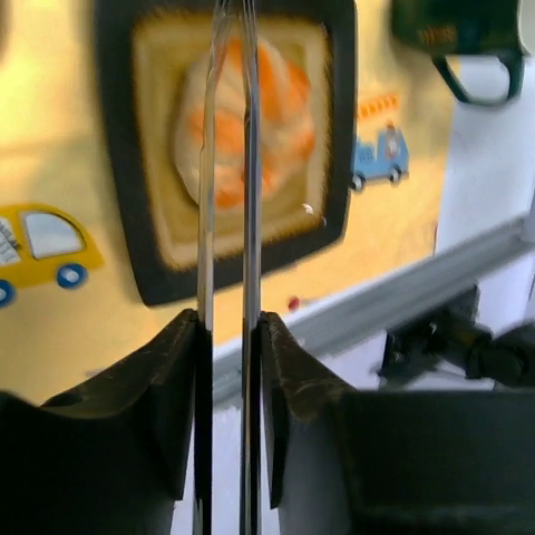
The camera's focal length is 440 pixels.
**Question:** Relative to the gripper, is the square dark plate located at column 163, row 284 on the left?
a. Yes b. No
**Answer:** a

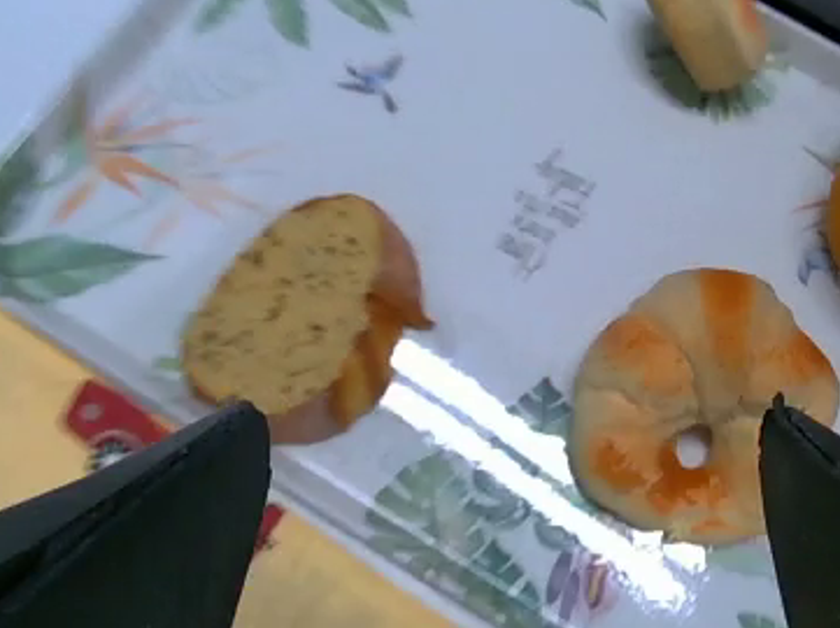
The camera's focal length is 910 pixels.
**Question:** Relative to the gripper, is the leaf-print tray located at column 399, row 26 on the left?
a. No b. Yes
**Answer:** b

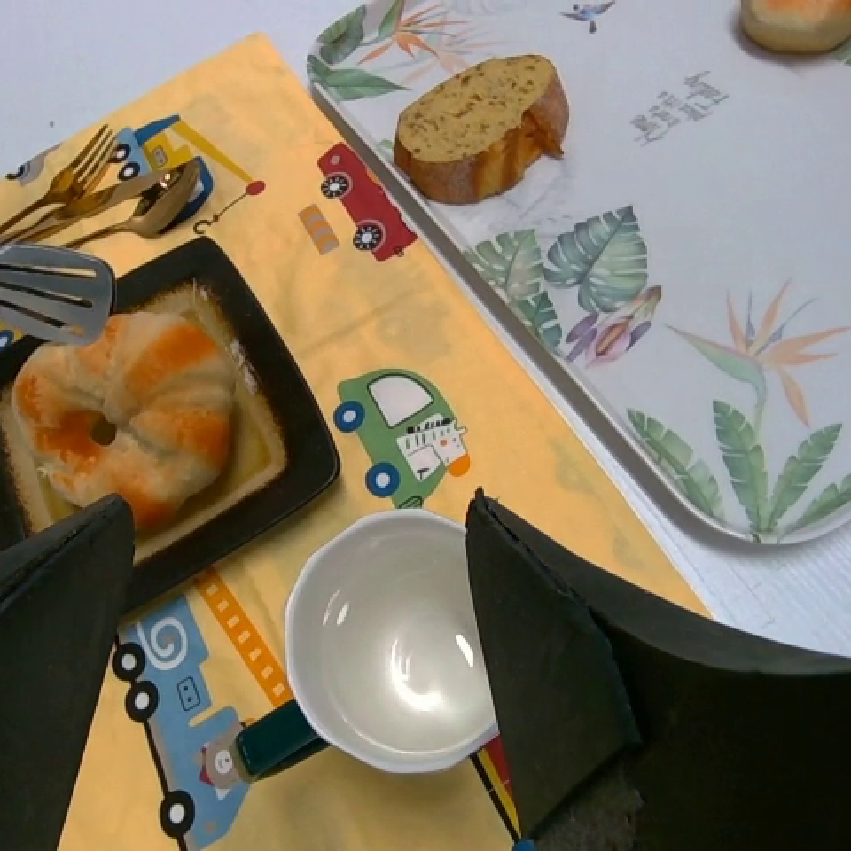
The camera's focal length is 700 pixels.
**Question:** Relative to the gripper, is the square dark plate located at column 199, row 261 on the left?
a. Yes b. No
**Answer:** a

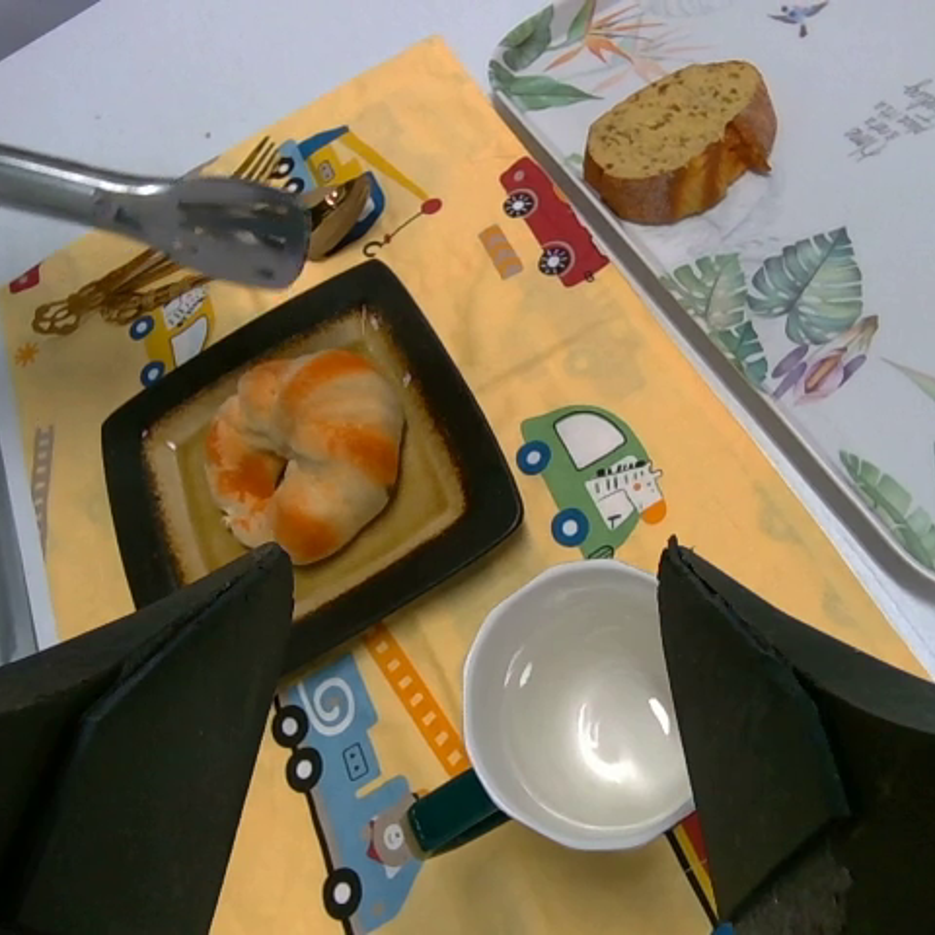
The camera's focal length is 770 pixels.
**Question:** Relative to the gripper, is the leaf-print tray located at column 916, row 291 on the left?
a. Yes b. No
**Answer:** b

